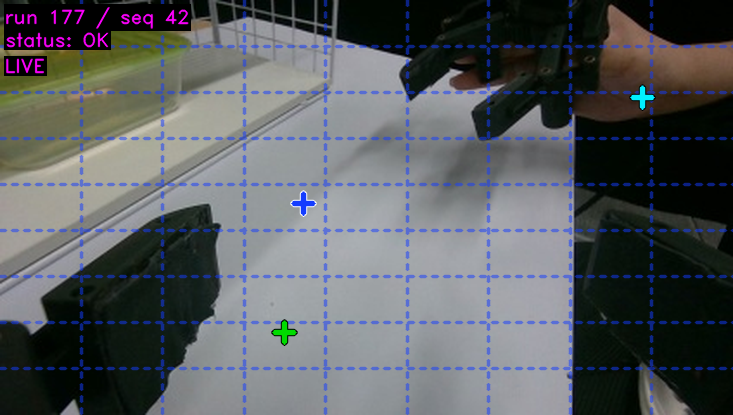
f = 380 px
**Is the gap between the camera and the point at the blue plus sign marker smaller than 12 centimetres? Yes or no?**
No.

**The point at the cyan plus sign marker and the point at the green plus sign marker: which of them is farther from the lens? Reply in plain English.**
Of the point at the cyan plus sign marker and the point at the green plus sign marker, the more distant from the viewpoint is the point at the cyan plus sign marker.

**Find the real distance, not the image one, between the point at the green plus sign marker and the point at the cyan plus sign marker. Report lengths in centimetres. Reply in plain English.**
Measured in 3D, the distance from the point at the green plus sign marker to the point at the cyan plus sign marker is 30.9 centimetres.

